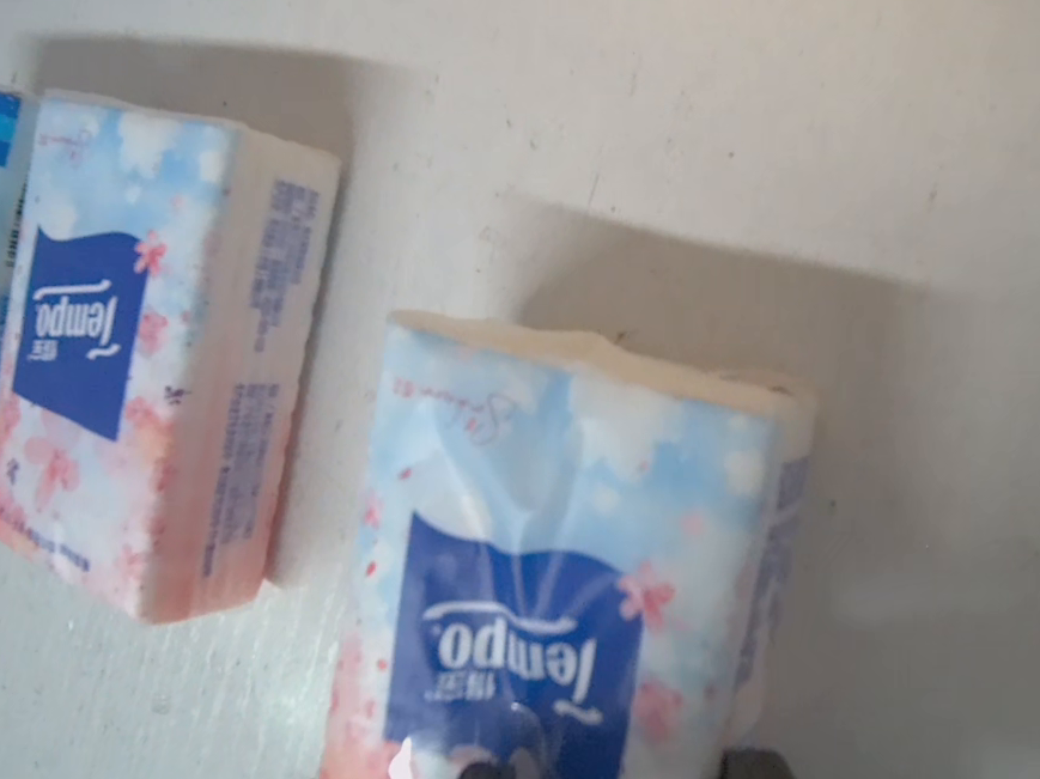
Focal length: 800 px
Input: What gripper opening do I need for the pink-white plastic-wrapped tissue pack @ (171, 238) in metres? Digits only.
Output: 0.051
